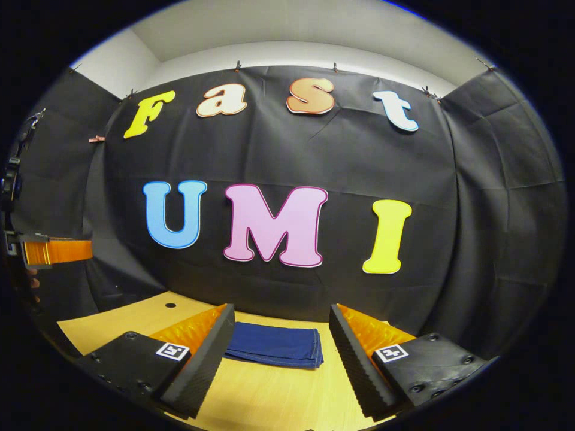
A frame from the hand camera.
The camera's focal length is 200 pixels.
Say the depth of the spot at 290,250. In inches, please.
In camera coordinates, the spot at 290,250 has a depth of 25.6 in.

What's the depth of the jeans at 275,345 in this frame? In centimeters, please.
The jeans at 275,345 is at a depth of 49.1 cm.

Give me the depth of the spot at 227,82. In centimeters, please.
The camera sees the spot at 227,82 at a depth of 68.9 cm.

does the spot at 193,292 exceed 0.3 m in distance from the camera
yes

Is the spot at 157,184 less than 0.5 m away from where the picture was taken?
no

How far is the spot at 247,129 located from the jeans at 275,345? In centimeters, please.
Going straight from the spot at 247,129 to the jeans at 275,345 covers 88.9 cm.

